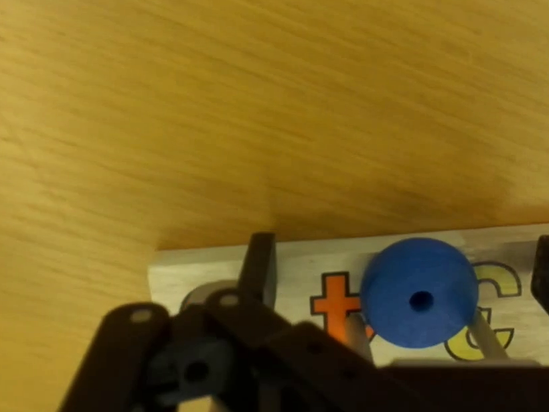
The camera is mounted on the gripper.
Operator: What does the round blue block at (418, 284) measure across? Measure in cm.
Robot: 3.8
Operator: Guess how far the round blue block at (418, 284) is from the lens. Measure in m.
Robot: 0.157
